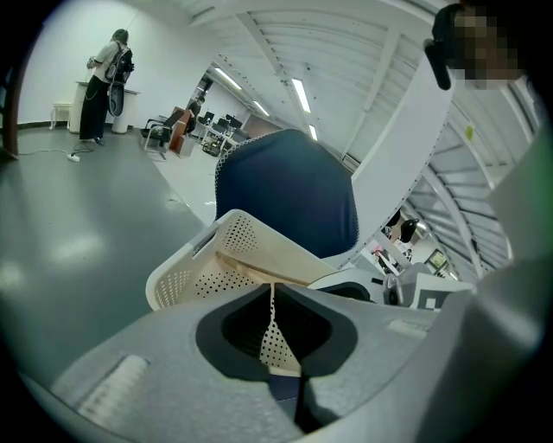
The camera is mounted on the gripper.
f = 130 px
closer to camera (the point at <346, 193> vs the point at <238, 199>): The point at <238, 199>.
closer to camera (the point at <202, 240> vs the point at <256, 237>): The point at <202, 240>.
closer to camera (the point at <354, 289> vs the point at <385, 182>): The point at <354, 289>.
